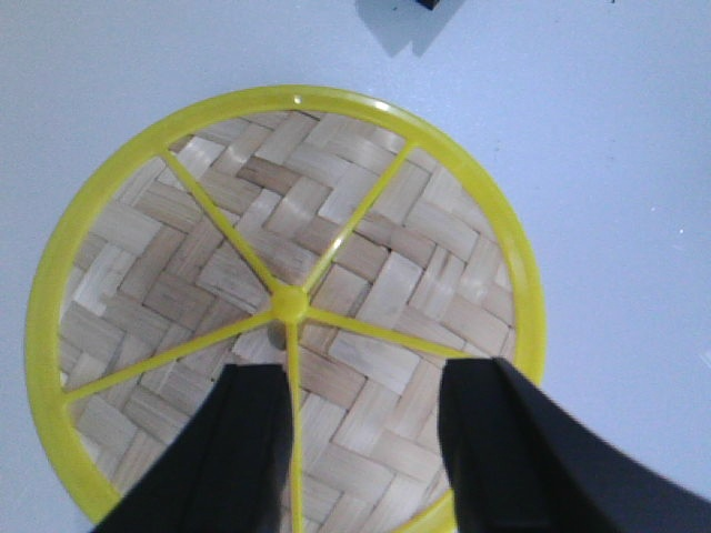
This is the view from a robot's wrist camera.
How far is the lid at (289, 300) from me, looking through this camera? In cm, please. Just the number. 20.8
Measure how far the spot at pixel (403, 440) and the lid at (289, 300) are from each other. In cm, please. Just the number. 6.8
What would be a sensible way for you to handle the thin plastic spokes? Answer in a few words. Gently, without pressing or bending them.
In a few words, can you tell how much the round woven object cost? No, the photo can't show its price.
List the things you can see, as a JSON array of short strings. ["round woven object with yellow rim and spokes", "pale blue-grey surface", "black gripper fingers", "part of a dark object at the top edge"]
